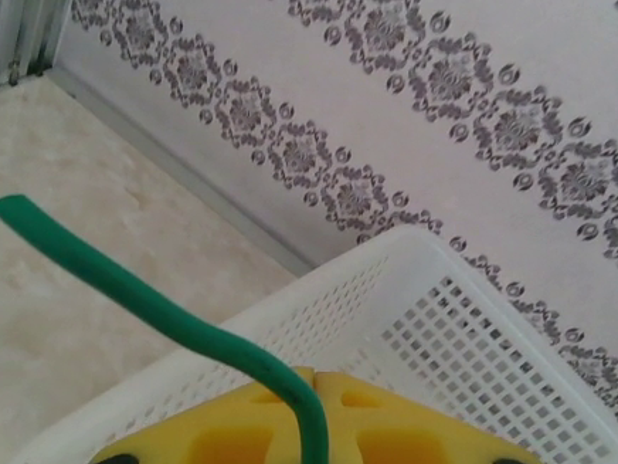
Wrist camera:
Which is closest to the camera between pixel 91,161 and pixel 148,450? Between pixel 91,161 and pixel 148,450, the one more in the foreground is pixel 148,450.
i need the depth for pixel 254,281 The depth of pixel 254,281 is 46.1 centimetres.
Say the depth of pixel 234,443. Relative to the camera, pixel 234,443 sits at a depth of 7.5 centimetres.
